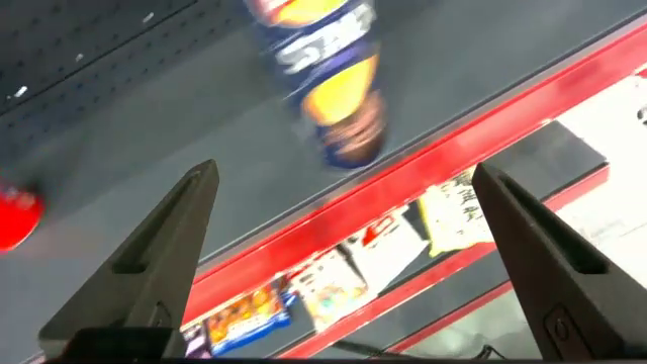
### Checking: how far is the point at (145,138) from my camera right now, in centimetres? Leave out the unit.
38.4

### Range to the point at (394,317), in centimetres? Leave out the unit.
96.0

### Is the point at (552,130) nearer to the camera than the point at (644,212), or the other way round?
point at (552,130)

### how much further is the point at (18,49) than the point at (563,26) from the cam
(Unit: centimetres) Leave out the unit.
8.2

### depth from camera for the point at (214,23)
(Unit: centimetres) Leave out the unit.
42.7

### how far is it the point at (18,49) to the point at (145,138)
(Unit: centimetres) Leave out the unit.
16.0

